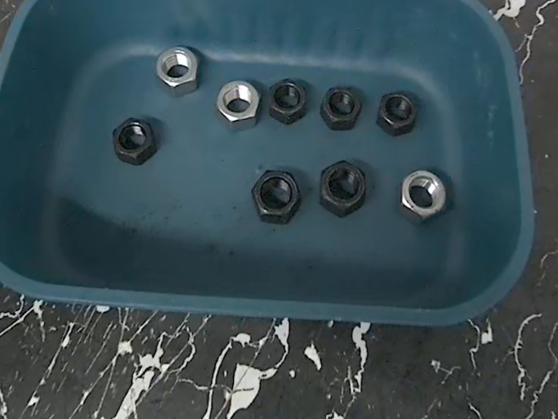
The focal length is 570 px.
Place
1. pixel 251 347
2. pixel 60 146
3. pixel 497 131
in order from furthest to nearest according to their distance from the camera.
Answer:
1. pixel 60 146
2. pixel 251 347
3. pixel 497 131

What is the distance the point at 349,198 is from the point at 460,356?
0.295ft

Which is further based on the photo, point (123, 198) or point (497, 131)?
point (123, 198)

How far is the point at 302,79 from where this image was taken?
33.6 centimetres

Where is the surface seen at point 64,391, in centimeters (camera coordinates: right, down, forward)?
(-10.0, 7.7, 28.8)

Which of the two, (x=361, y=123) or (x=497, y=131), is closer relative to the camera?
(x=497, y=131)

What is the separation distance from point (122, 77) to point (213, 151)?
0.234 feet

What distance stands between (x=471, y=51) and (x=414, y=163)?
6.5cm

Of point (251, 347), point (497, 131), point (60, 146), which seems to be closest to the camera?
point (497, 131)

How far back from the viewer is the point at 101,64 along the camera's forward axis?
1.096 feet

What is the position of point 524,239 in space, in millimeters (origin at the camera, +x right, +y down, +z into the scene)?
(102, 10, 238)

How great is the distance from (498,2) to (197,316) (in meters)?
0.26

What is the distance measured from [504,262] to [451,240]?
6.4cm

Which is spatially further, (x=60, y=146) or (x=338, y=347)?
(x=60, y=146)

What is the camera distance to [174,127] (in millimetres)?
327

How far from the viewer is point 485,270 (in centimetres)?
26.0

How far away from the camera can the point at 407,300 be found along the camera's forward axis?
29.5cm

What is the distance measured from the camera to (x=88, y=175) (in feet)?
1.04

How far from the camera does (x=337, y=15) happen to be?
315 millimetres

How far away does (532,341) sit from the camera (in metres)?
0.29

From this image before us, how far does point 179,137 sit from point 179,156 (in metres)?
0.01

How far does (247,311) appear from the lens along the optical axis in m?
0.24

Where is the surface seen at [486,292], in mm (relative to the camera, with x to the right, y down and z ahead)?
(84, 29, 233)
